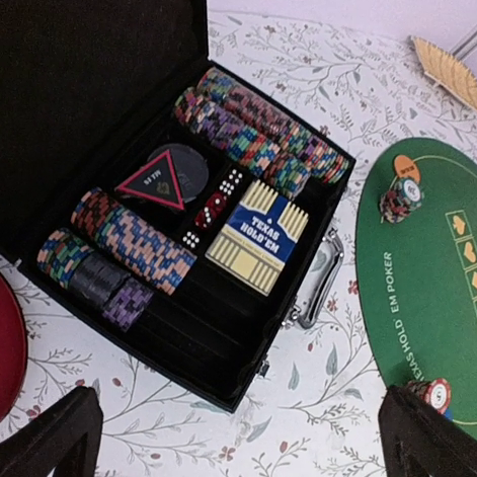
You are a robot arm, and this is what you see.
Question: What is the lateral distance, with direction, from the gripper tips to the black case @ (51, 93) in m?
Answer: left 0.131 meters

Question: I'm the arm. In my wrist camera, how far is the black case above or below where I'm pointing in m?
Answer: up 0.089 meters

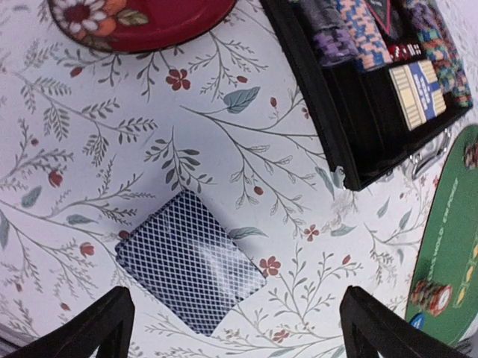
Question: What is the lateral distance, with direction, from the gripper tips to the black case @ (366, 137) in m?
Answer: right 0.116 meters

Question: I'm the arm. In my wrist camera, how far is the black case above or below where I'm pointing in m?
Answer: up 0.029 meters

